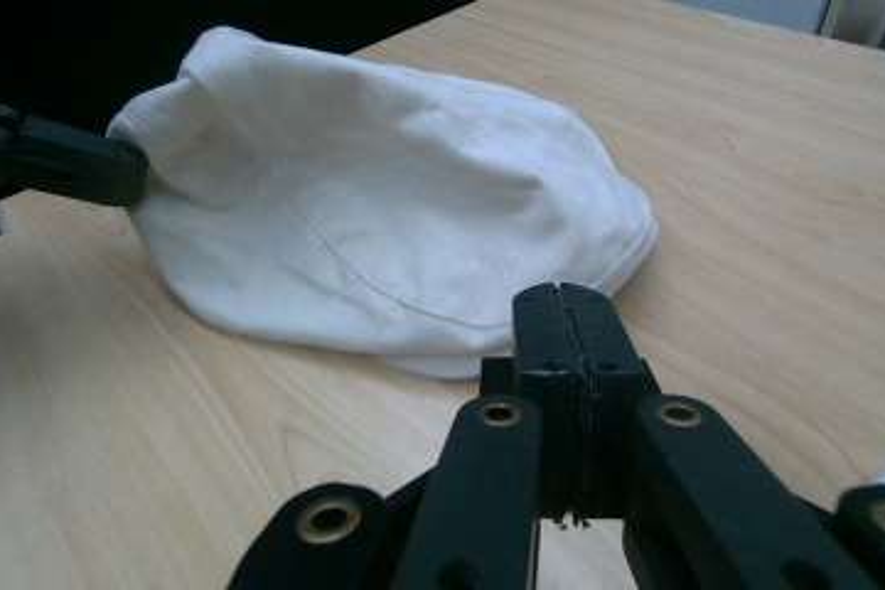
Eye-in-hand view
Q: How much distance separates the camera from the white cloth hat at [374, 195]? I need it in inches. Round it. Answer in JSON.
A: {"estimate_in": 9}
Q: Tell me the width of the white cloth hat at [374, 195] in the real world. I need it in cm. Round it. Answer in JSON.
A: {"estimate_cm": 11}
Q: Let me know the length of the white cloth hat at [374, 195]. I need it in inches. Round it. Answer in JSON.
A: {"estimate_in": 8}
